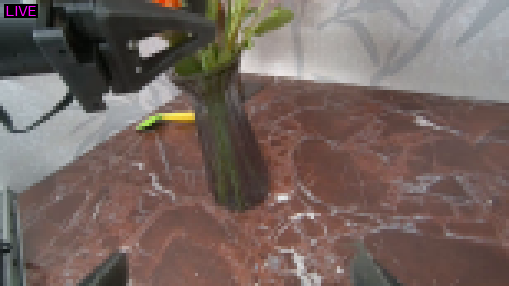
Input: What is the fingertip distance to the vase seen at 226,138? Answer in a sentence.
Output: The fingertips are 203 millimetres from the vase seen at 226,138.
